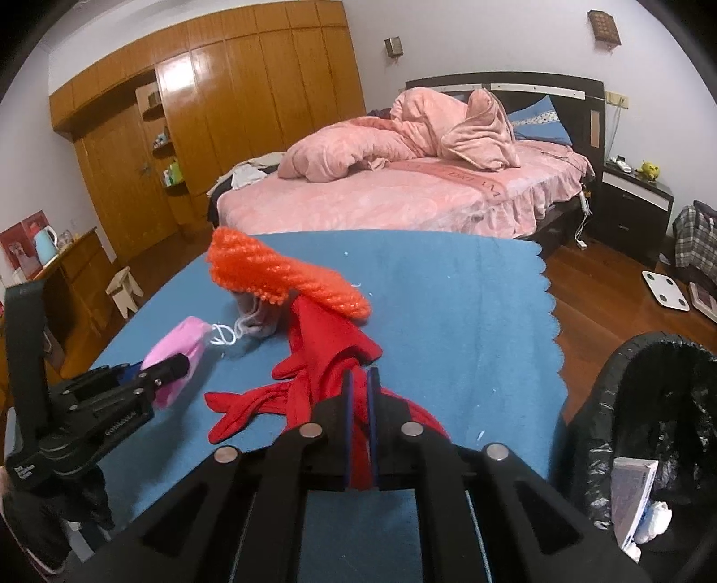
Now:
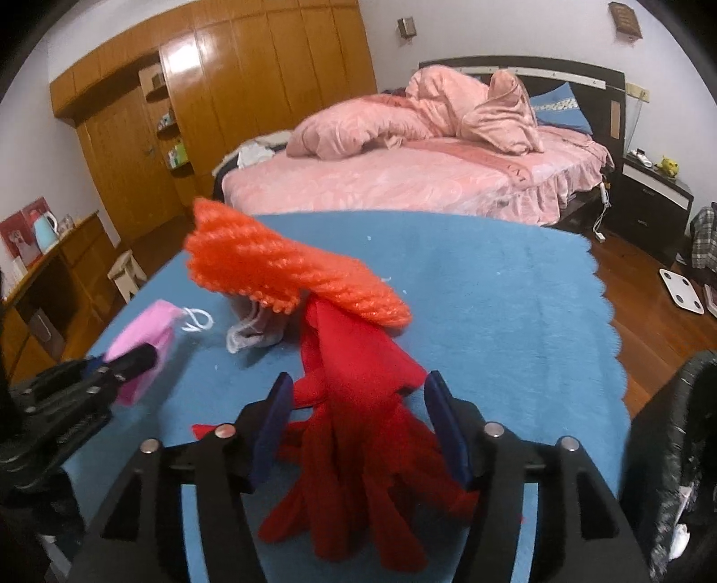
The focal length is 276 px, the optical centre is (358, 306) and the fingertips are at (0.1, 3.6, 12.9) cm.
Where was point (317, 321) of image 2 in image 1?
[299, 311]
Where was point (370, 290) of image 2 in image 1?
[339, 289]
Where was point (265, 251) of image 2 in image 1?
[265, 261]
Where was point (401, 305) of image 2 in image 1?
[363, 301]
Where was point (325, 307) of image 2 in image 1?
[305, 301]
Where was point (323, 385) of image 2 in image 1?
[304, 362]
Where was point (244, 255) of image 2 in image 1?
[251, 264]
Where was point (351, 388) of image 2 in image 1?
[323, 364]
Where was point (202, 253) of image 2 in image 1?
[221, 263]
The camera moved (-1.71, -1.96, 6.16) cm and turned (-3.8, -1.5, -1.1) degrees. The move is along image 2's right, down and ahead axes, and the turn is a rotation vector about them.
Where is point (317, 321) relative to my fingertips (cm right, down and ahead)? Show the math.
Same point in image 1: (299, 311)
Lens distortion: small
With the camera's turn undone = (299, 311) rotated by (3.8, 1.5, 1.1) degrees = (307, 292)
Parallax in y = 292 - 321 = -29 px
Pixels from centre = 292 - 306 = -14 px
Depth = (focal length · move down - pixels from centre · move ahead) / parallax = (276 · (-1.96) - (-14) · 6.16) / (-29) = (-540.96 - (-86.24)) / (-29) = -454.72 / (-29) = 15.7 cm
Right of the camera = (x - centre x) · depth / focal length = (317 - 358) · 15.7 / 276 = -2.3 cm
Down from the camera = (y - centre y) · depth / focal length = (321 - 306) · 15.7 / 276 = 0.9 cm
From the fingertips = (right, down, depth) - fingertips = (-2.3, 0.9, 15.7) - (0.1, 3.6, 12.9) = (-2.4, -2.7, 2.8) cm
Between the fingers? no
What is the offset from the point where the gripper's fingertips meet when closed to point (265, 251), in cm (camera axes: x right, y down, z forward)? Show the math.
Same point in image 1: (265, 261)
Lens distortion: too large to triangulate
Estimated depth ≈ 12.3 cm
Right of the camera ≈ -4.4 cm
Down from the camera ≈ -2.6 cm
From the fingertips = (right, down, depth) - fingertips = (-4.4, -2.6, 12.3) - (0.1, 3.6, 12.9) = (-4.5, -6.2, -0.6) cm
Between the fingers? no
